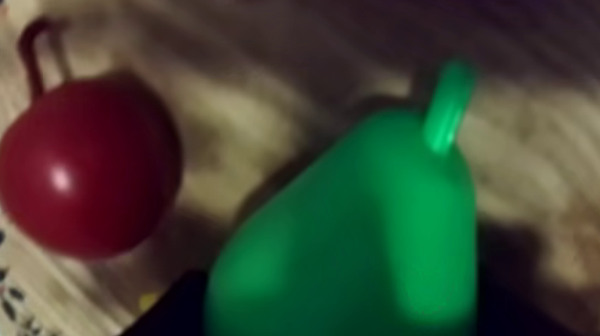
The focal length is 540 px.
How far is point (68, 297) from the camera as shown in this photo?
0.604 ft

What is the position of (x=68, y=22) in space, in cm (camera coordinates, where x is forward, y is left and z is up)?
(15.4, 7.4, 4.6)

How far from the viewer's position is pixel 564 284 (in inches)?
5.73

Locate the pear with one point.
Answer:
[343, 281]

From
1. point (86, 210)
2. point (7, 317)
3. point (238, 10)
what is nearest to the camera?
point (86, 210)

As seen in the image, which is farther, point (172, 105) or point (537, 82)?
point (172, 105)

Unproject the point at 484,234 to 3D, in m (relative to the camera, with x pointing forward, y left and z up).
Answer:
(0.148, -0.053, -0.019)

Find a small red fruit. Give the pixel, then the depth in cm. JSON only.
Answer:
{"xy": [87, 166], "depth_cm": 12.1}

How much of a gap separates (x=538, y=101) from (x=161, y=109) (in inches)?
4.30

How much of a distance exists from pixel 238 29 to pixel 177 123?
3.4 centimetres

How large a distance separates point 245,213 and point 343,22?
0.210 ft

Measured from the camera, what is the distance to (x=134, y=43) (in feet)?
0.503

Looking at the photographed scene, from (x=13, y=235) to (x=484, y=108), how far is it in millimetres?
169

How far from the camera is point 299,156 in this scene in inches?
6.06

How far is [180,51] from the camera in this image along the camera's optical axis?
0.498ft

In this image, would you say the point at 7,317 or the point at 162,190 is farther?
the point at 7,317

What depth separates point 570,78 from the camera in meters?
0.130

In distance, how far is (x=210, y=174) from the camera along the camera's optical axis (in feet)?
0.531

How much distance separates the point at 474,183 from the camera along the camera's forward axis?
0.144 metres
